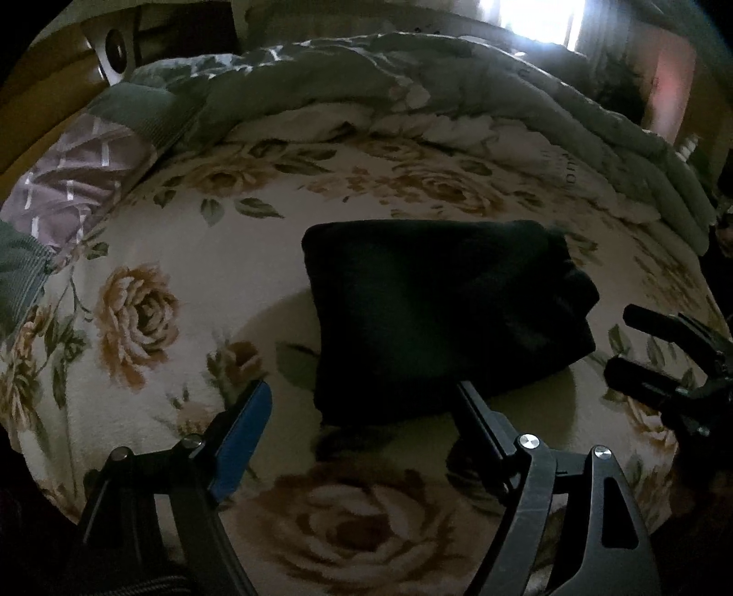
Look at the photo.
How much distance separates the camera from the point at <266, 328>? In cm, please. Digits only.
Answer: 23
Estimate the camera's range to the point at <300, 380>. In cm, please. Digits only.
Answer: 21
How far does the camera sit from the point at <404, 454>? In cm, please. Digits only.
Answer: 17
In this picture, how far from the camera is the point at <519, 160>? In cm, please. Digits only.
Answer: 46
distance from camera to the point at <189, 96>? In cm, please. Digits only.
Answer: 40
